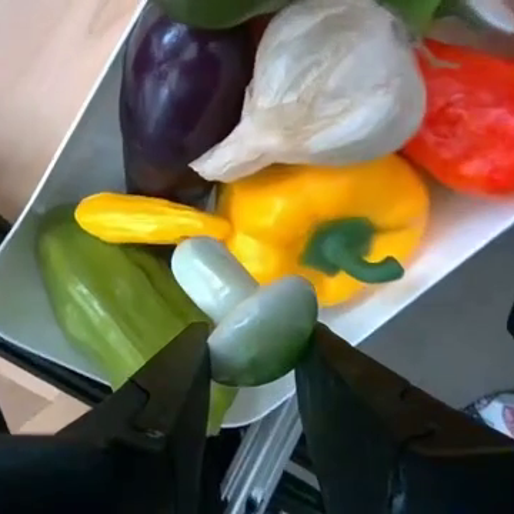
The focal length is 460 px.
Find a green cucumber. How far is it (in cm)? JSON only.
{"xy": [114, 291], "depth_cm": 17.9}
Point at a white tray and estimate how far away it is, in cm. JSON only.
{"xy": [27, 244], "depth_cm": 19.5}
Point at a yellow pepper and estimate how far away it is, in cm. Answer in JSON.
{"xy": [334, 214], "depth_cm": 15.7}
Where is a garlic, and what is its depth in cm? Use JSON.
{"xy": [320, 79], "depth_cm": 11.2}
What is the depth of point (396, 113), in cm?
11.5
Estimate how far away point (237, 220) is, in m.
0.17
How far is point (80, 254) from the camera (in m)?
0.18
